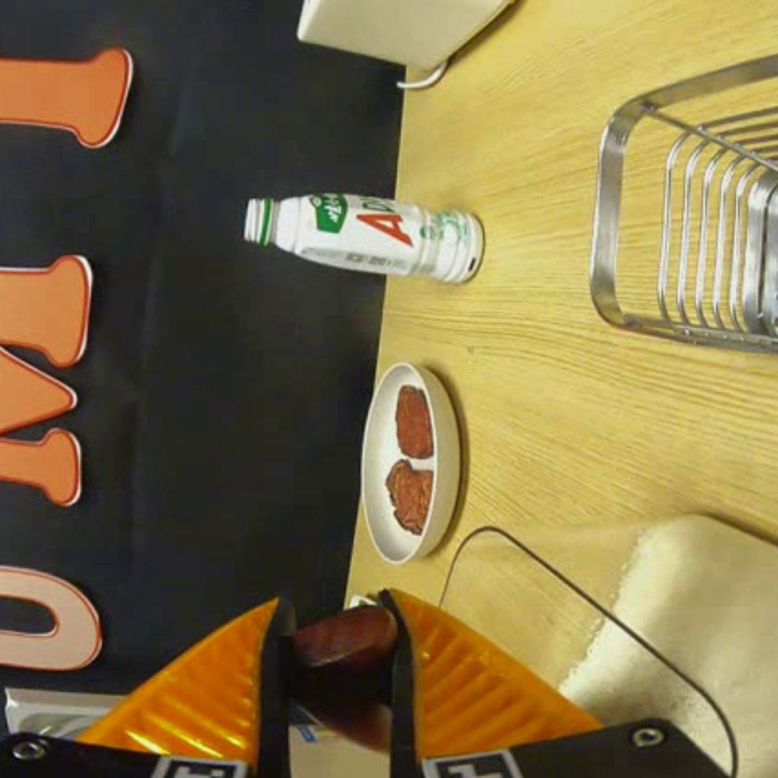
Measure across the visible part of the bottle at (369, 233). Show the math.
Real size ≈ 17.7 cm
Edges: (247, 216), (481, 250)
Apparent size = √((481 − 247)² + (250 − 216)²) = 236 px
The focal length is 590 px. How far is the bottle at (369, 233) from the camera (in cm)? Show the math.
Distance from the camera = focal length × real size / apparent size = 590 × 17.7 / 236 = 44.2 cm
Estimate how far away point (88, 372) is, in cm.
74.6
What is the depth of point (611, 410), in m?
0.284
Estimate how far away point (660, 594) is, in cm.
21.9
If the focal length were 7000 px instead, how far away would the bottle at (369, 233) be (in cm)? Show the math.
Distance from the camera = focal length × real size / apparent size = 7000 × 17.7 / 236 = 525.0 cm
